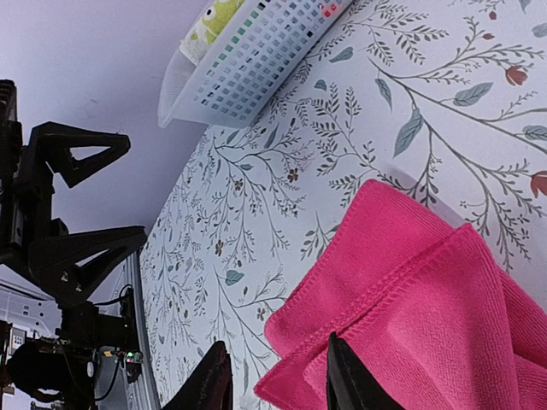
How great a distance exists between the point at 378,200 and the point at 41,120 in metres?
0.56

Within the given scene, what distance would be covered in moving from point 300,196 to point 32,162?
22.0 centimetres

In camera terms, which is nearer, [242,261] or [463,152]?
[463,152]

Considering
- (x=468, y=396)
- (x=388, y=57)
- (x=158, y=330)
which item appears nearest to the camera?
(x=468, y=396)

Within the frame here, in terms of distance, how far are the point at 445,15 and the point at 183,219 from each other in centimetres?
42.3

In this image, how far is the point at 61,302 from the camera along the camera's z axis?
0.16m

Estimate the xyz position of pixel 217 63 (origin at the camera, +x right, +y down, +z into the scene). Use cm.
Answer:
(-5.7, -13.8, 26.2)

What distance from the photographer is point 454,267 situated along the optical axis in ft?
0.36

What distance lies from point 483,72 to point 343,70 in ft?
0.45

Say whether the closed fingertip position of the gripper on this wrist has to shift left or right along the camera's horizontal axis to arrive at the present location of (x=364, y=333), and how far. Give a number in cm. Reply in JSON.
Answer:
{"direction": "right", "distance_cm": 4.6}

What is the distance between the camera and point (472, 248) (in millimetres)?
104

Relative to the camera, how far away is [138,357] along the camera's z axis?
1.354 feet

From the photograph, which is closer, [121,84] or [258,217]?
[258,217]

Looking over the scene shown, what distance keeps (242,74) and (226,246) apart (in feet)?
0.61

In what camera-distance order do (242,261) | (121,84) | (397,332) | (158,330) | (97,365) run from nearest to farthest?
(397,332), (242,261), (158,330), (121,84), (97,365)

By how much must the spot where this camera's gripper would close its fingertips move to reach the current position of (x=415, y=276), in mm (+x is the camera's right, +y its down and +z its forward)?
(65, -18, 29)

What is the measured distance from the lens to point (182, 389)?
62 mm

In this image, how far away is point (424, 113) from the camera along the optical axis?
17.8 cm

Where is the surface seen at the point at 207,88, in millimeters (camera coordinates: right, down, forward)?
(-70, -118, 279)

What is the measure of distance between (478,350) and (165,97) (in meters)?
0.40

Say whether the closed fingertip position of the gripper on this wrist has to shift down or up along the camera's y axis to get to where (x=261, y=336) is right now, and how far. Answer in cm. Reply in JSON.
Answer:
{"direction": "down", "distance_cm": 6.1}

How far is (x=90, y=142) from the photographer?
0.20m

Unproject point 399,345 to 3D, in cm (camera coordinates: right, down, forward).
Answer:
(6.3, 7.2, 12.5)

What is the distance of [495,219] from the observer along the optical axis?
0.412 ft

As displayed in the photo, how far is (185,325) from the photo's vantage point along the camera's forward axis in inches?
13.27

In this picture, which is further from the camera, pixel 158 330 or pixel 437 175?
pixel 158 330

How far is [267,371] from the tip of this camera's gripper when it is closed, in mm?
149
